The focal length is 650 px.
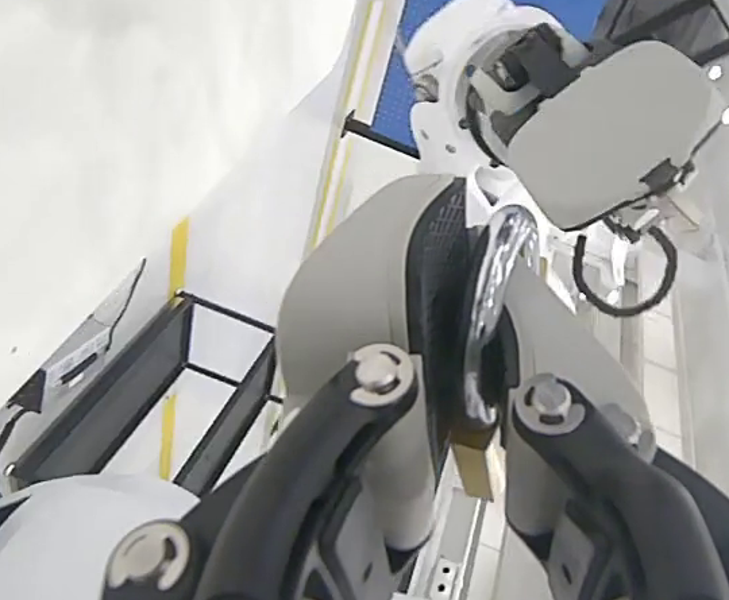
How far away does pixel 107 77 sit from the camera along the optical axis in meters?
0.33

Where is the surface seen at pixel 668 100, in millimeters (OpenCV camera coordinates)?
(141, -93, 277)

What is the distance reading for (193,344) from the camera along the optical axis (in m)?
3.00

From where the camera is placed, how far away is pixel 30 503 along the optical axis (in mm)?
554

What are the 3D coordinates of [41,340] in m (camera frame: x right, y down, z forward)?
(-0.182, 0.022, 0.403)

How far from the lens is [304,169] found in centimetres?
357.3

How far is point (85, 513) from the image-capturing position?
1.781 ft

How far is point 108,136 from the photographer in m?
0.36

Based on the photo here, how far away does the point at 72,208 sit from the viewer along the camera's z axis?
36.1 cm

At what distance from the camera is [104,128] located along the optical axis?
0.35m

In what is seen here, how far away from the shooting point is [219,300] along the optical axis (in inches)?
127.75

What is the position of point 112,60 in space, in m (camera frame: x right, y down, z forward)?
(-0.120, -0.115, 0.322)
